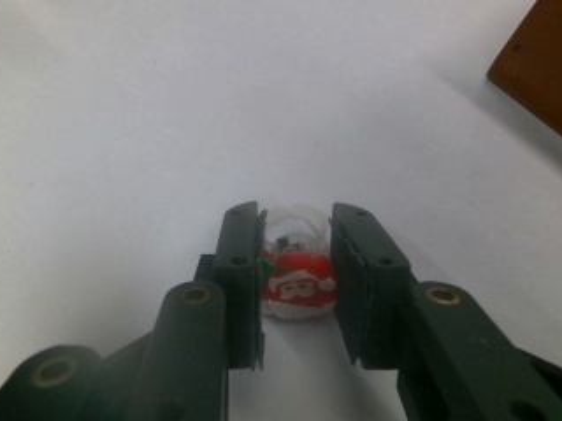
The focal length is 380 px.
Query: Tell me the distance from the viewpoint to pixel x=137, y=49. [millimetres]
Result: about 154mm
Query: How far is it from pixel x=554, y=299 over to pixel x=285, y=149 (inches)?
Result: about 3.6in
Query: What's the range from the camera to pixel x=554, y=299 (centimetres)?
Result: about 11.2cm
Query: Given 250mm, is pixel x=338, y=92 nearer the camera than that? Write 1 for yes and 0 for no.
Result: 1
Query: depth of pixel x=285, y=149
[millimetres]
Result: about 133mm
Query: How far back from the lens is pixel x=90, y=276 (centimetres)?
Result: about 11.2cm
